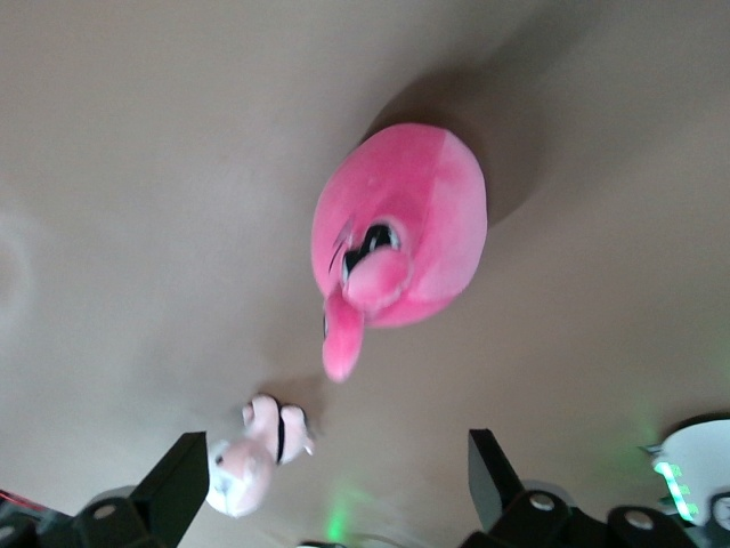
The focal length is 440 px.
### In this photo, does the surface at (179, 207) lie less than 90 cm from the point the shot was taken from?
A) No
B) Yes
B) Yes

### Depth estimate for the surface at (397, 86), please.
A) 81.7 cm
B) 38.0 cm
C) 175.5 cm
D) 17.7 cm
B) 38.0 cm

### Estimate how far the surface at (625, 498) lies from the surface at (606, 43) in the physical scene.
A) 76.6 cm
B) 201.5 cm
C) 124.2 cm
A) 76.6 cm

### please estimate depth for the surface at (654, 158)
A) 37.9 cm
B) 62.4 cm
A) 37.9 cm

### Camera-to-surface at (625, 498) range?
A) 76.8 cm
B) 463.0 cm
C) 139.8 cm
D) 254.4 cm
A) 76.8 cm

